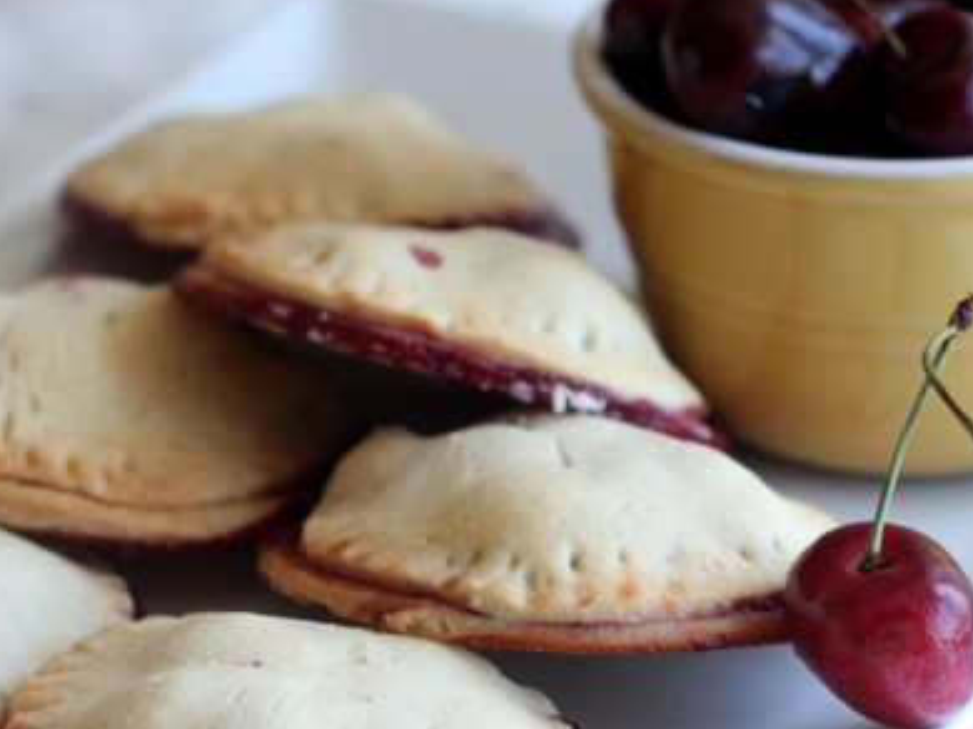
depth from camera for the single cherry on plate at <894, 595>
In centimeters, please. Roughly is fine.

~42 cm.

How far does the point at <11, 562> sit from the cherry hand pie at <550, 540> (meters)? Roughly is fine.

~0.07 m.

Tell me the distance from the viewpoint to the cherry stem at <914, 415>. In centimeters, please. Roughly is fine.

~43 cm.

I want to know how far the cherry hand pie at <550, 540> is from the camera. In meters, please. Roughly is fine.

~0.43 m.

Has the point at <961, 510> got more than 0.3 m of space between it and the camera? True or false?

True.

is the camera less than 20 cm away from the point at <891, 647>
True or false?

False.

